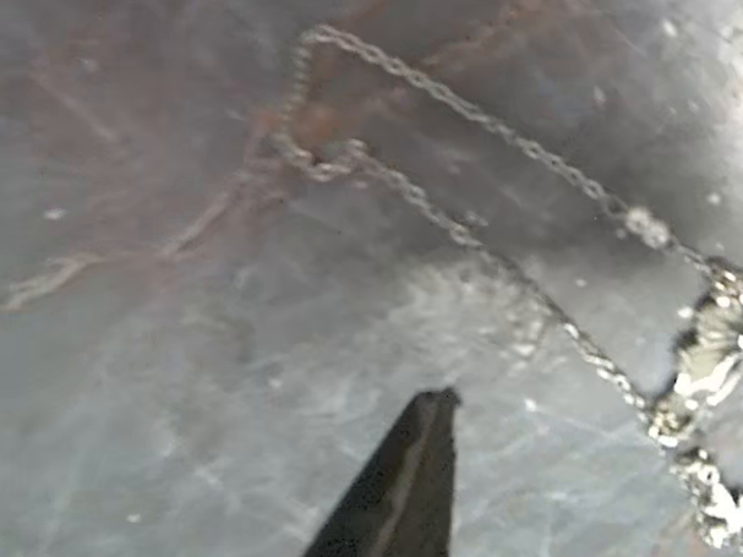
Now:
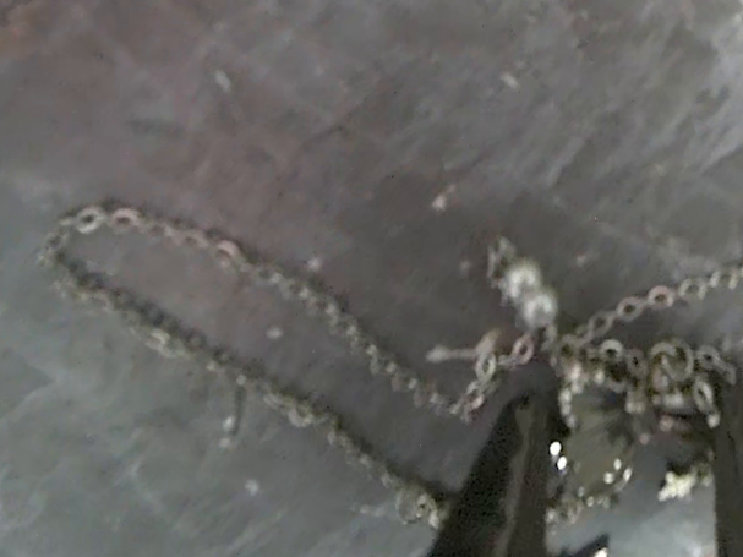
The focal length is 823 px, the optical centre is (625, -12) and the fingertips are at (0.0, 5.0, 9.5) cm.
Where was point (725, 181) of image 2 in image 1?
out of view
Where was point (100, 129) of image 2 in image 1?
[508, 119]
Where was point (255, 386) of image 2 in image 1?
[556, 321]
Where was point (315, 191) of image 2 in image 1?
[637, 180]
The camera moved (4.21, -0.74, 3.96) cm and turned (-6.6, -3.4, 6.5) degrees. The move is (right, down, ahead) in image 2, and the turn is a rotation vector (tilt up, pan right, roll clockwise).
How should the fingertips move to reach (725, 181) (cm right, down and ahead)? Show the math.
Same point in image 1: out of view, so can't triangulate
Estimated depth ~ 8.5 cm
Right of the camera = (x - centre x) * depth / focal length = (725 - 625) * 8.5 / 823 = 1.0 cm
Down from the camera = (y - centre y) * depth / focal length = (181 - (-12)) * 8.5 / 823 = 2.0 cm
Offset = (right, down, depth) - fingertips = (1.0, 2.0, 8.5) - (0.0, 5.0, 9.5) = (1.0, -3.0, -1.0) cm
If I closed now, would that point be between the fingertips? no
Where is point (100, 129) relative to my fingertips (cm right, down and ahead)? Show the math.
Same point in image 1: (508, 119)
Lens distortion: small
With the camera's turn undone = (508, 119) rotated by (6.6, 3.4, -6.5) degrees = (568, 32)
Shift in x = 568 - 100 = 468 px
Pixels from centre = 568 - 625 = -57 px
Depth = (focal length * move right - pixels from centre * move ahead) / shift = (823 * 4.21 - (-57) * 3.96) / 468 = (3464.83 - (-225.72)) / 468 = 3690.55 / 468 = 7.9 cm
Right of the camera = (x - centre x) * depth / focal length = (100 - 625) * 7.9 / 823 = -5.0 cm
Down from the camera = (y - centre y) * depth / focal length = (129 - (-12)) * 7.9 / 823 = 1.4 cm
Offset = (right, down, depth) - fingertips = (-5.0, 1.4, 7.9) - (0.0, 5.0, 9.5) = (-5.0, -3.6, -1.6) cm
If I closed now, would that point be between the fingertips? no
